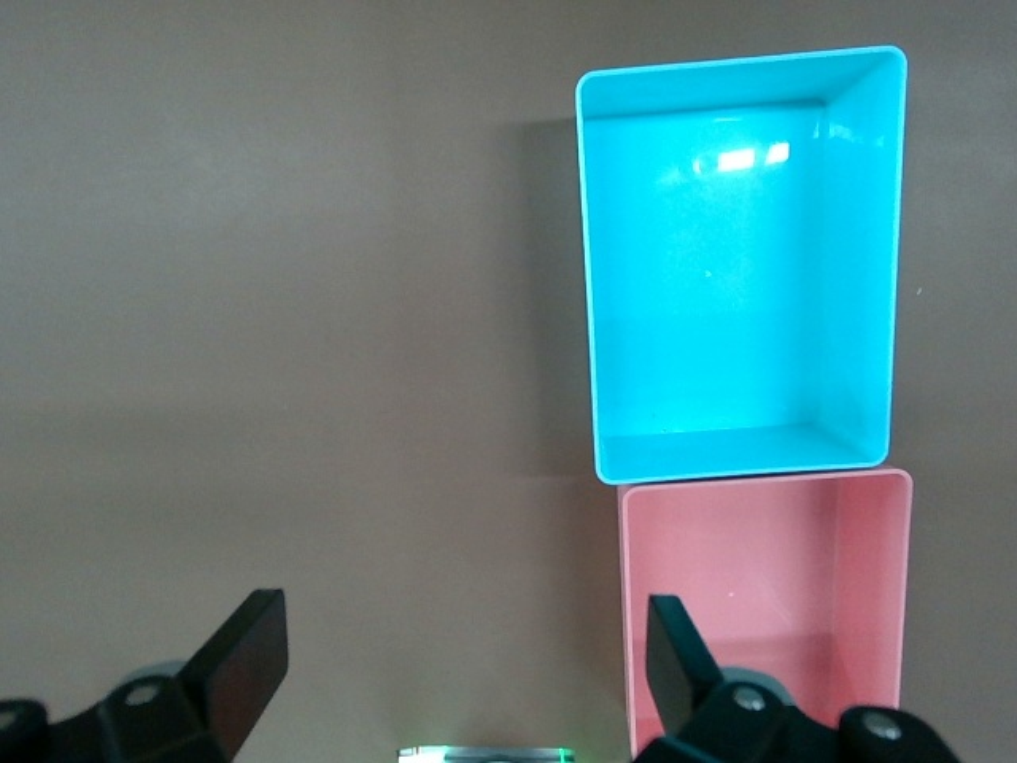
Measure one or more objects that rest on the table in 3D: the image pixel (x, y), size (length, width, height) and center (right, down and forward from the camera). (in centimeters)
blue plastic bin: [741, 216], [32.1, 23.1, 9.4], [18.6, -8.8, 52.3] cm

